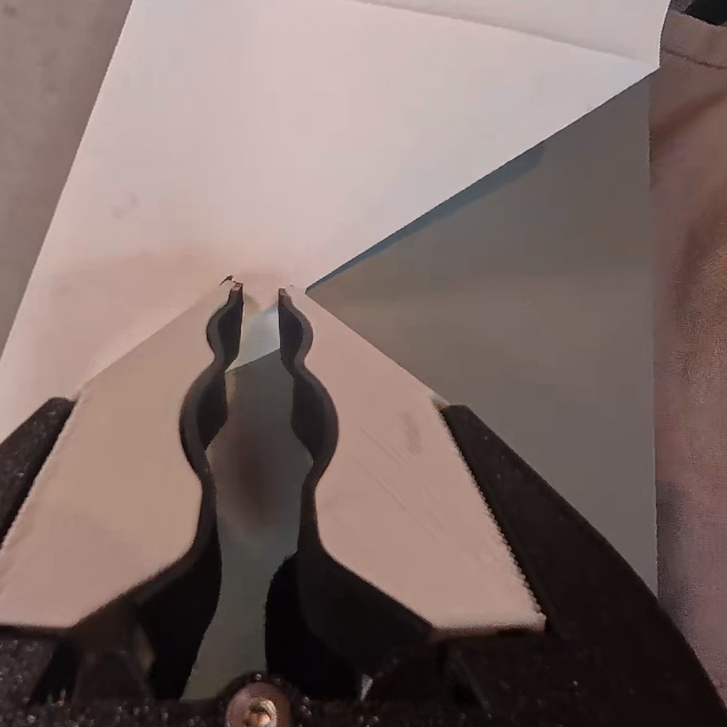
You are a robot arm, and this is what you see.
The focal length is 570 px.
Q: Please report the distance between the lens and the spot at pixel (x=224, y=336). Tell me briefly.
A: Roughly 12.0 centimetres from the viewpoint.
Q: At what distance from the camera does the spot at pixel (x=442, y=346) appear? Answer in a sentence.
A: It's roughly 17.3 centimetres from the lens.
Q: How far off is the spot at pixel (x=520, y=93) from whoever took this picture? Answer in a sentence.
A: It's about 17.8 centimetres away.
